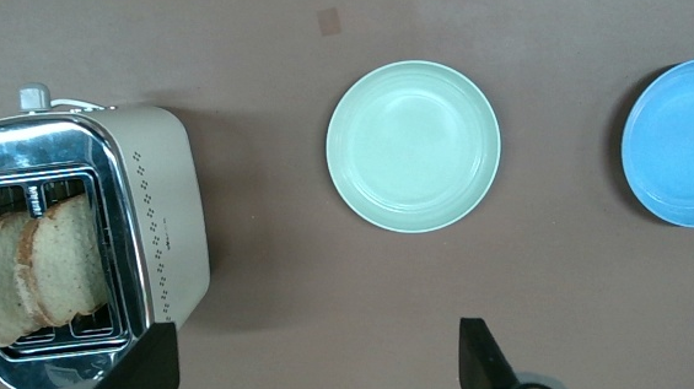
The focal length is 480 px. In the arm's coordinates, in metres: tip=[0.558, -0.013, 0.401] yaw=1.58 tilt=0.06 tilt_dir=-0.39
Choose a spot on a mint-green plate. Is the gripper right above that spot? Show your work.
Mint-green plate: pixel (414, 134)
Where the gripper would land: (351, 155)
Gap right in the picture ≈ 0.075 m
Gap up in the picture ≈ 0.023 m
Picture right, in the arm's axes = (cos(yaw), sin(yaw)) = (cos(1.58), sin(1.58)) = (-0.009, 1.000)
Picture up, in the arm's axes = (-sin(yaw), cos(yaw)) = (-1.000, -0.009)
Move = gap right × picture right + gap up × picture up = 0.075 × (-0.009, 1.000) + 0.023 × (-1.000, -0.009) = (-0.024, 0.075) m
Goal = tip + move = (0.558, -0.013) + (-0.024, 0.075) = (0.534, 0.062) m
Length of the move = √((-0.024)² + 0.075²) = 0.079 m
Lined up (within 0.02 m)? 0.079 ≥ 0.02, so no
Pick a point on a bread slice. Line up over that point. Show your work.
Bread slice: pixel (59, 275)
Where the gripper would land: (351, 155)
Gap right in the picture ≈ -0.233 m
Gap up in the picture ≈ -0.067 m
Picture right, in the arm's axes = (cos(yaw), sin(yaw)) = (cos(1.58), sin(1.58)) = (-0.009, 1.000)
Picture up, in the arm's axes = (-sin(yaw), cos(yaw)) = (-1.000, -0.009)
Move = gap right × picture right + gap up × picture up = -0.233 × (-0.009, 1.000) + (-0.067) × (-1.000, -0.009) = (0.069, -0.232) m
Goal = tip + move = (0.558, -0.013) + (0.069, -0.232) = (0.627, -0.245) m
Length of the move = √(0.069² + (-0.232)²) = 0.242 m
Already lined up (within 0.02 m)? 0.242 ≥ 0.02, so no
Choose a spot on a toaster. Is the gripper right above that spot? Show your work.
Toaster: pixel (124, 157)
Where the gripper would land: (351, 155)
Gap right in the picture ≈ -0.189 m
Gap up in the picture ≈ 0.024 m
Picture right, in the arm's axes = (cos(yaw), sin(yaw)) = (cos(1.58), sin(1.58)) = (-0.009, 1.000)
Picture up, in the arm's axes = (-sin(yaw), cos(yaw)) = (-1.000, -0.009)
Move = gap right × picture right + gap up × picture up = -0.189 × (-0.009, 1.000) + 0.024 × (-1.000, -0.009) = (-0.022, -0.189) m
Goal = tip + move = (0.558, -0.013) + (-0.022, -0.189) = (0.536, -0.202) m
Length of the move = √((-0.022)² + (-0.189)²) = 0.190 m
Lined up (within 0.02 m)? 0.190 ≥ 0.02, so no
